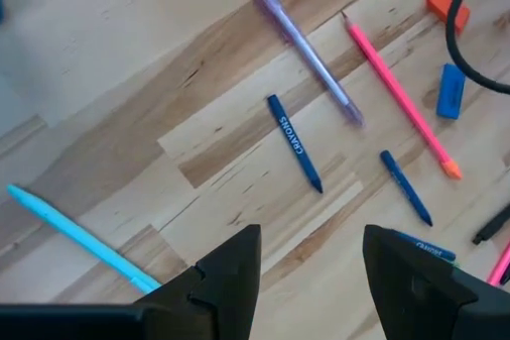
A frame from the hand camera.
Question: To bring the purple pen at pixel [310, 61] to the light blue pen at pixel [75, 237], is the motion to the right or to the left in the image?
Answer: left

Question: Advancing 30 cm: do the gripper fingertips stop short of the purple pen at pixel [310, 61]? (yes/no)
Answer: no

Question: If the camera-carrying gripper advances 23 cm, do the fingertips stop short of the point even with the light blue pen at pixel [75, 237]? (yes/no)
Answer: no

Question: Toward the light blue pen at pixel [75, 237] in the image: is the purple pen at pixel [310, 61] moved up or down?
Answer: down

